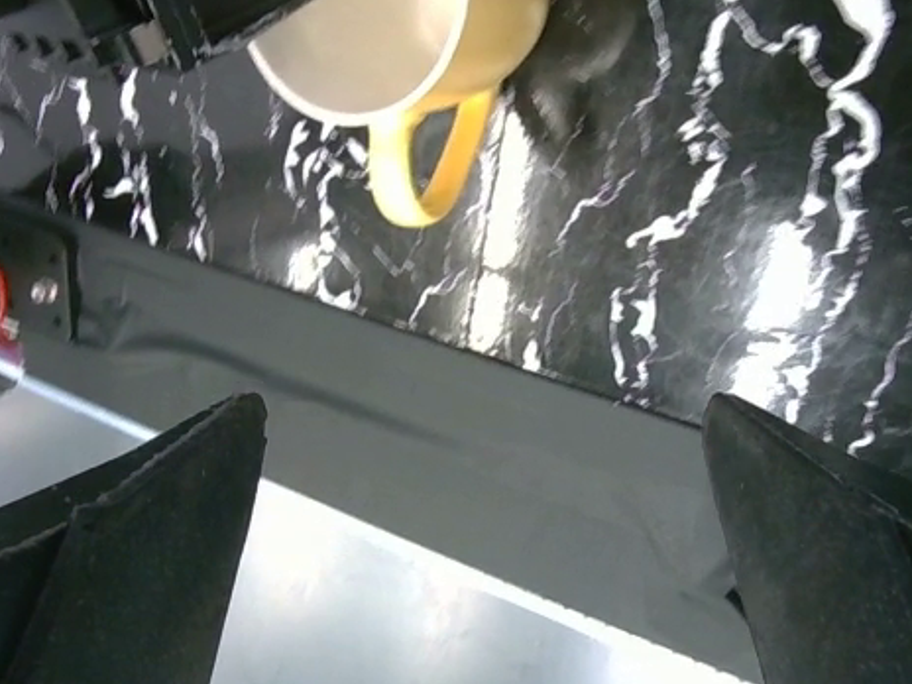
Cropping away the lower part of the picture bit by bit, which of the mug at [464, 36] or the handle at [394, 189] is the last to remain?
The mug.

Zoomed in at the top of this image and scrolling down, which of the handle at [394, 189] or the mug at [464, 36] comes into view first?
The mug.

